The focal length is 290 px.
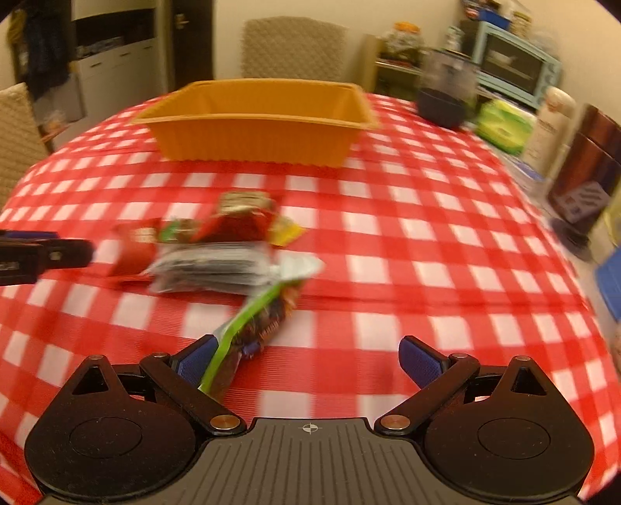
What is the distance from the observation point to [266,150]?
29.1 centimetres

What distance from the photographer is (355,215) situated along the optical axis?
25.8 centimetres

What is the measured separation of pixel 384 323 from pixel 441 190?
0.21 meters

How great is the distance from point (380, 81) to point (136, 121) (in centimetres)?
128.5

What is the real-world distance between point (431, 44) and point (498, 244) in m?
1.33

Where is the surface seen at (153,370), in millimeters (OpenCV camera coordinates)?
(-48, 31, 76)

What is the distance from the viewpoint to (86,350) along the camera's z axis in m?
0.14

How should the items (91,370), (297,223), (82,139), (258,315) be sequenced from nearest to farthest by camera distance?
(91,370) → (258,315) → (297,223) → (82,139)

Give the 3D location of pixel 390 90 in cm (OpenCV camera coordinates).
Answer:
(39.2, -86.7, 118.2)

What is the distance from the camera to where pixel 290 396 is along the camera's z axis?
0.15 meters

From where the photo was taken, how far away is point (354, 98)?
35.0 centimetres

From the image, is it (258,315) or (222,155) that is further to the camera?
(222,155)

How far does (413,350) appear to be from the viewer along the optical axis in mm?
115

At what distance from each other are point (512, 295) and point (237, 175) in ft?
0.95

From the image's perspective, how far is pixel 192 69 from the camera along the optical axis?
2388 millimetres

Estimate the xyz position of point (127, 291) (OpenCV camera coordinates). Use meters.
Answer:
(-0.133, 0.017, 0.180)

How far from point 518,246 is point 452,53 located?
0.42 meters

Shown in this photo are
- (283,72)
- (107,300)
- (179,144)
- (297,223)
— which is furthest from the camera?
(283,72)

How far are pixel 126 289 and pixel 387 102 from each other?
24.04 inches

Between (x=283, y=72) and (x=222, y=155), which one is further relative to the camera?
(x=283, y=72)

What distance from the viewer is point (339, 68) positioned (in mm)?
982

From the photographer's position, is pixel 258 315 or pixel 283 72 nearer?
pixel 258 315

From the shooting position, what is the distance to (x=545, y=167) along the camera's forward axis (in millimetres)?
371
